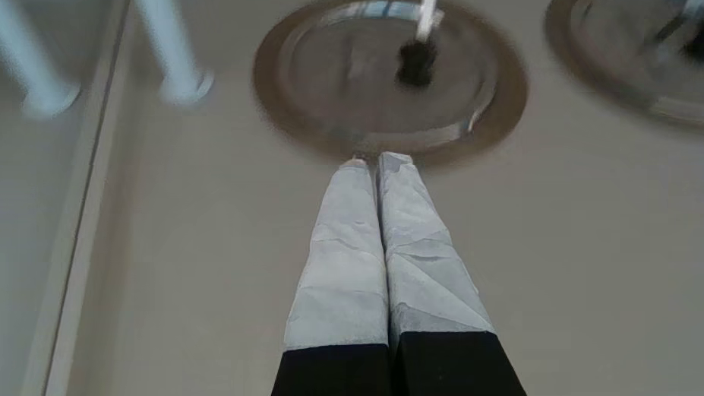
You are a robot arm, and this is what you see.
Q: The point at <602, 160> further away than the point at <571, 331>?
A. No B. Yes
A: B
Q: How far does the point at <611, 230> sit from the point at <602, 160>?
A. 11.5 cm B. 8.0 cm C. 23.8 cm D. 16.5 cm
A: B
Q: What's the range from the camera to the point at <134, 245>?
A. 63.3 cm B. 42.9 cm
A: B
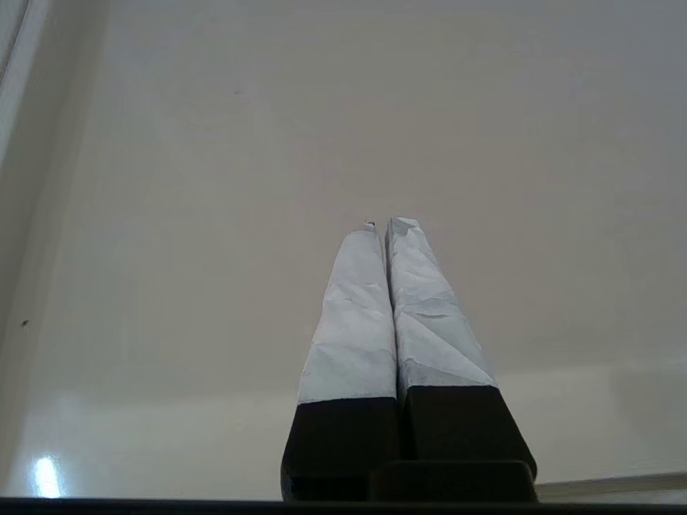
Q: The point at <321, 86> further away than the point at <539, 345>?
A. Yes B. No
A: A
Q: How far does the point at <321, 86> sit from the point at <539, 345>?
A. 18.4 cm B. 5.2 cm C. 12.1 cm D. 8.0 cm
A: A
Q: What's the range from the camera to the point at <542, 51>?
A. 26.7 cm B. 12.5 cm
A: A
